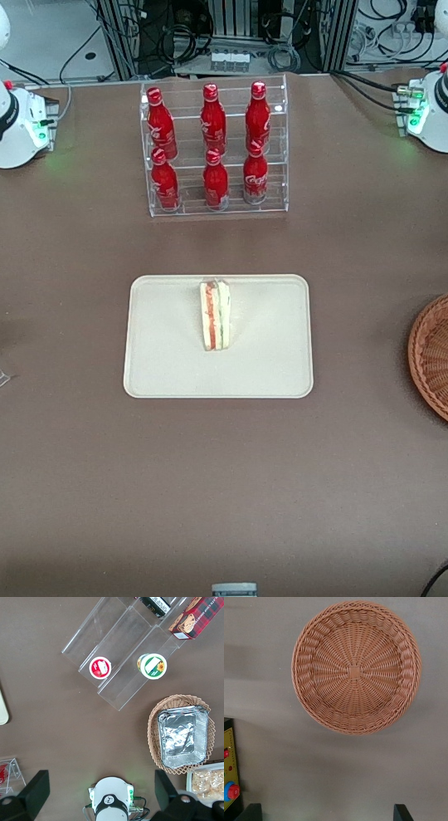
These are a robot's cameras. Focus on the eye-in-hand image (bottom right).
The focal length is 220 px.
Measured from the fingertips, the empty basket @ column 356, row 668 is 0.439 m away.
